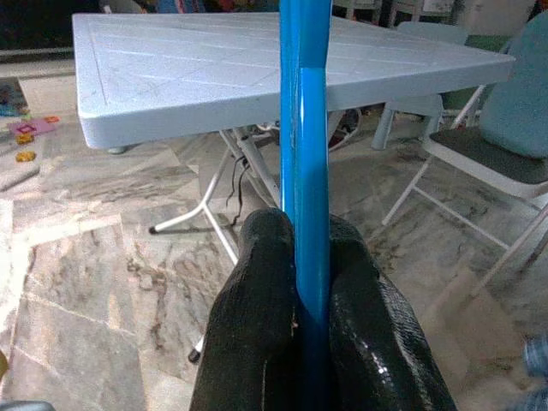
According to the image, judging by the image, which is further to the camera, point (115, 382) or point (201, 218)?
point (201, 218)

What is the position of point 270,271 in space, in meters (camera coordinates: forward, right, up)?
(0.067, -0.001, -0.013)

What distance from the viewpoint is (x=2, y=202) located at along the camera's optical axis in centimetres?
130.4

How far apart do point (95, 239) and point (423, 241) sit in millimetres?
1155

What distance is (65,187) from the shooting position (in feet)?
4.533

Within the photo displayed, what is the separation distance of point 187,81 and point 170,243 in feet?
2.656

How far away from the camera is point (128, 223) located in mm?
1239

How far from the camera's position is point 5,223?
1.215 m

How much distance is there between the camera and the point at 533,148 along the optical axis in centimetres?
101.6

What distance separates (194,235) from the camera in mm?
1225

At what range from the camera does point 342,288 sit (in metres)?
0.064

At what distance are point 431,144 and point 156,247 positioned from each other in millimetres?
957

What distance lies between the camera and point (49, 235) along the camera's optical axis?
46.18 inches

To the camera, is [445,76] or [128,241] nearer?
[445,76]

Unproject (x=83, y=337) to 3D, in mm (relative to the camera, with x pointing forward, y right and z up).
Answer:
(899, -504, -348)

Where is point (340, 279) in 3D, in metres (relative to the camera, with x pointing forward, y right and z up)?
(0.066, 0.012, -0.014)

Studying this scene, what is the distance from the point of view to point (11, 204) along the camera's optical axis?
4.254 feet

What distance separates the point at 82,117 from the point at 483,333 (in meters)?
1.105

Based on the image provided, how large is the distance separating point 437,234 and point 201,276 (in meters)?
0.875

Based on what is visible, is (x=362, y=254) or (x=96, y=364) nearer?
(x=362, y=254)

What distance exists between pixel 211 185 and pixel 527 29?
1.096 m

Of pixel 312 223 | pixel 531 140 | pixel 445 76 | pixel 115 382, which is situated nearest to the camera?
pixel 312 223

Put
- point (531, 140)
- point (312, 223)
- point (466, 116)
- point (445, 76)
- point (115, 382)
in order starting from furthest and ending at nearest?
1. point (466, 116)
2. point (531, 140)
3. point (115, 382)
4. point (445, 76)
5. point (312, 223)
